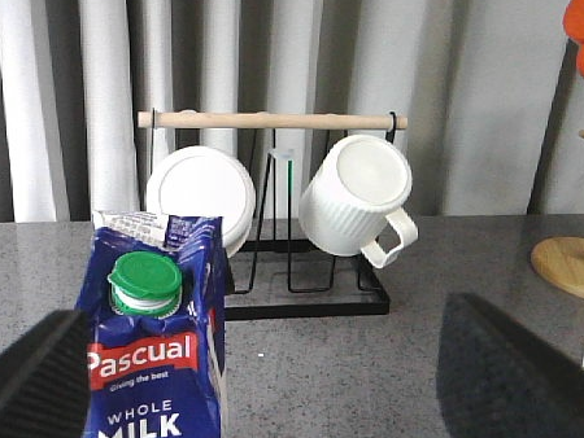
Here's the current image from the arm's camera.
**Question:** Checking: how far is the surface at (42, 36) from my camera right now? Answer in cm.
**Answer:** Approximately 64.1 cm.

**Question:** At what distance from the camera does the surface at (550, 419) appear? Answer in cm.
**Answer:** About 7.9 cm from the camera.

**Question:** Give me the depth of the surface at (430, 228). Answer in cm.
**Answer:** 79.4 cm or so.

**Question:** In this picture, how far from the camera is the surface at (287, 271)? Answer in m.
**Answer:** The surface at (287, 271) sits about 0.656 m away.

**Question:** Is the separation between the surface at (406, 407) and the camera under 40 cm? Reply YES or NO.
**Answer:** NO.

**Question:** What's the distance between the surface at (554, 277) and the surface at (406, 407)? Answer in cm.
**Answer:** Just about 27.9 cm.

